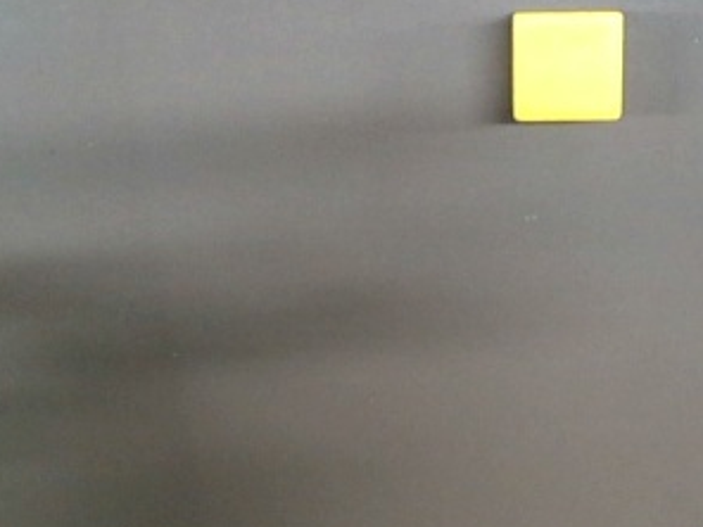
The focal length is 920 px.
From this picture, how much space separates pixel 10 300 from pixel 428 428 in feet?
0.79

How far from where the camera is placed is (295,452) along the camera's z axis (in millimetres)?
537

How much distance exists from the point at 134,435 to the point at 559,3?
13.24 inches

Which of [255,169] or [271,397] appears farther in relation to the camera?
[271,397]

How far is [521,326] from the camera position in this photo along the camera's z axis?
49.5 cm

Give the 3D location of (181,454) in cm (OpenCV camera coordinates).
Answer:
(-9.5, 10.8, 54.8)

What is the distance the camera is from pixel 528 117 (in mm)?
437

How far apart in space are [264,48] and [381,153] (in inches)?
3.13

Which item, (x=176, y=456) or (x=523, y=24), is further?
(x=176, y=456)

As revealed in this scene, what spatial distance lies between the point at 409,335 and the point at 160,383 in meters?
0.14

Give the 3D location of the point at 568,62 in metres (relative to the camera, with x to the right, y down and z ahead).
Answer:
(0.103, -0.095, 0.424)

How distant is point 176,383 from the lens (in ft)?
1.76

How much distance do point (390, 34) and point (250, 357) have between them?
0.634 feet

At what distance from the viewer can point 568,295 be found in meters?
0.49

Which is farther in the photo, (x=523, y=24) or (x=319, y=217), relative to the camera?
(x=319, y=217)

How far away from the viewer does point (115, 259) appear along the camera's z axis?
1.710ft

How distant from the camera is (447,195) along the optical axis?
1.582 feet

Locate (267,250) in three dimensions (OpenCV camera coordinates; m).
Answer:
(-0.044, -0.007, 0.506)

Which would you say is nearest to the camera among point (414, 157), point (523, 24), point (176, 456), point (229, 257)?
point (523, 24)

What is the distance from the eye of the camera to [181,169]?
501mm

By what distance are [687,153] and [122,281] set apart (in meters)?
0.31

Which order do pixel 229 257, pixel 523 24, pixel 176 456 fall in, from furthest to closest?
1. pixel 176 456
2. pixel 229 257
3. pixel 523 24

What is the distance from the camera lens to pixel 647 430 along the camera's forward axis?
1.640 ft
